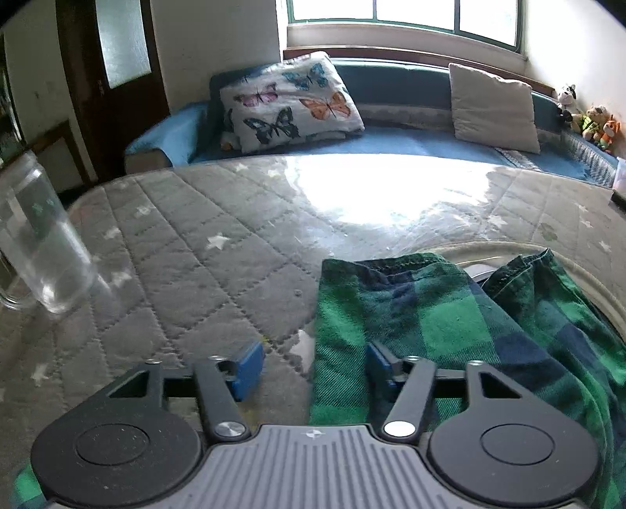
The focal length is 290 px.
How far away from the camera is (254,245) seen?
9.82 inches

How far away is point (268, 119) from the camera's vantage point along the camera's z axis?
3.845 feet

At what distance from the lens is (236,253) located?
0.800 feet

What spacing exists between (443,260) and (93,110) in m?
2.65

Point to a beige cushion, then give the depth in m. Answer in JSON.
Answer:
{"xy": [493, 105], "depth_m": 1.231}

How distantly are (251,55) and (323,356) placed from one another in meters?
1.84

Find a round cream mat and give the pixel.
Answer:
[567,263]

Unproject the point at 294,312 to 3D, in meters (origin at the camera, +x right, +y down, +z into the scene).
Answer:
(-0.015, 0.025, 0.197)

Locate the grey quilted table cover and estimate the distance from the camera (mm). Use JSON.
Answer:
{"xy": [187, 251], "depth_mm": 250}

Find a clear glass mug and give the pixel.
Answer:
[39,243]

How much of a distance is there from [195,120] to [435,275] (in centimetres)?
146.1

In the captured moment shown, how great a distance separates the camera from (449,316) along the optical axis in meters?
0.17

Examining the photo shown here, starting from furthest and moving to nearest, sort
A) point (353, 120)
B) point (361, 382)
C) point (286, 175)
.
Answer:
point (353, 120), point (286, 175), point (361, 382)

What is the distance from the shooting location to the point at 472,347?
14.9cm

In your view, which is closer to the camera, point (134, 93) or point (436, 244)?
point (436, 244)

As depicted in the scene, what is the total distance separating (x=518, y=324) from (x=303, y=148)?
1.22 metres

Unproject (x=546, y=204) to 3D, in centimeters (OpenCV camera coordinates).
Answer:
(30.8, -9.5, 29.1)

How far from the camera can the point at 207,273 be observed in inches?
9.00

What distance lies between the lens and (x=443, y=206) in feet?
0.92

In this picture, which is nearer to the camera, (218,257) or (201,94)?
(218,257)

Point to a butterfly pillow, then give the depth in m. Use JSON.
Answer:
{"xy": [290, 101], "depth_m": 1.188}

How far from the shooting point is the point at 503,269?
18.4 cm
